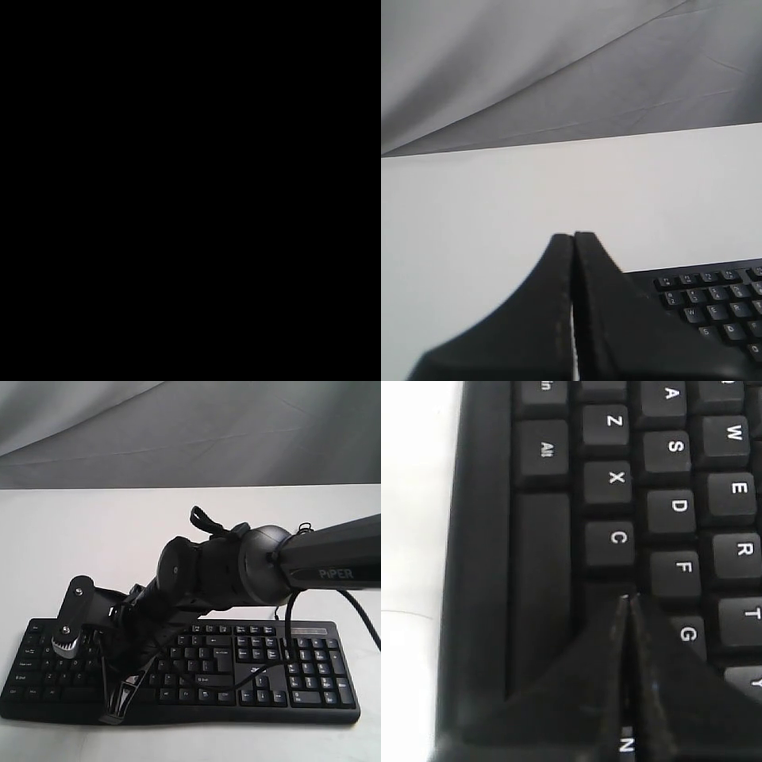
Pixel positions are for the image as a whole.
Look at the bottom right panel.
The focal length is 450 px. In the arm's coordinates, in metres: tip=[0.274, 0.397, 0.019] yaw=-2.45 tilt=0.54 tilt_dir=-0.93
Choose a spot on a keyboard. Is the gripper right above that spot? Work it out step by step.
Keyboard: at (732, 488)
Spot straight below the gripper: (626, 649)
Offset right in the picture ≈ 0.031 m
Offset up in the picture ≈ 0.047 m
Picture right, in the arm's axes = (cos(yaw), sin(yaw)) = (cos(-2.45), sin(-2.45)) = (-0.770, -0.638)
Picture up, in the arm's axes = (-sin(yaw), cos(yaw)) = (0.638, -0.770)
Move = offset right · picture right + offset up · picture up = 0.031 · (-0.770, -0.638) + 0.047 · (0.638, -0.770) = (0.006, -0.056) m
Goal = tip + move = (0.274, 0.397) + (0.006, -0.056) = (0.280, 0.341) m
Length of the move = √(0.006² + (-0.056)²) = 0.056 m
Lined up (within 0.02 m)? 0.056 ≥ 0.02, so no
